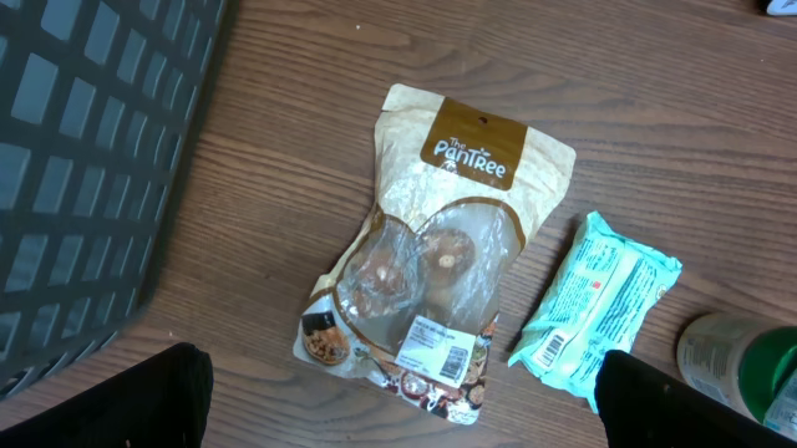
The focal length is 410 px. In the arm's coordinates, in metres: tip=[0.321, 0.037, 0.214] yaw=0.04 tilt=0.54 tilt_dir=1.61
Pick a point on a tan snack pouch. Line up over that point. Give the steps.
Tan snack pouch: at (396, 325)
Spot straight below the gripper: (398, 295)
Gap right in the picture ≈ -0.001 m
Gap up in the picture ≈ -0.020 m
Picture right, in the arm's axes = (cos(yaw), sin(yaw)) = (cos(0.04), sin(0.04)) = (0.999, 0.040)
Picture up, in the arm's axes = (-sin(yaw), cos(yaw)) = (-0.040, 0.999)
Move = gap right * picture right + gap up * picture up = -0.001 * (0.999, 0.040) + (-0.020) * (-0.040, 0.999) = (0.000, -0.020) m
New position = tip + move = (0.321, 0.037) + (0.000, -0.020) = (0.321, 0.017) m
Length of the move = sqrt(0.000^2 + (-0.020)^2) = 0.02000 m
Lined up before the move (within 0.02 m)? 0.02000 >= 0.02, so no
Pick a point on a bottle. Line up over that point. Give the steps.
Bottle: at (737, 350)
Spot straight below the gripper: (398, 295)
Gap right in the picture ≈ 0.218 m
Gap up in the picture ≈ -0.031 m
Picture right, in the arm's axes = (cos(yaw), sin(yaw)) = (cos(0.04), sin(0.04)) = (0.999, 0.040)
Picture up, in the arm's axes = (-sin(yaw), cos(yaw)) = (-0.040, 0.999)
Move = gap right * picture right + gap up * picture up = 0.218 * (0.999, 0.040) + (-0.031) * (-0.040, 0.999) = (0.219, -0.022) m
New position = tip + move = (0.321, 0.037) + (0.219, -0.022) = (0.540, 0.015) m
Length of the move = sqrt(0.219^2 + (-0.022)^2) = 0.220 m
Lined up before the move (within 0.02 m)? 0.220 >= 0.02, so no
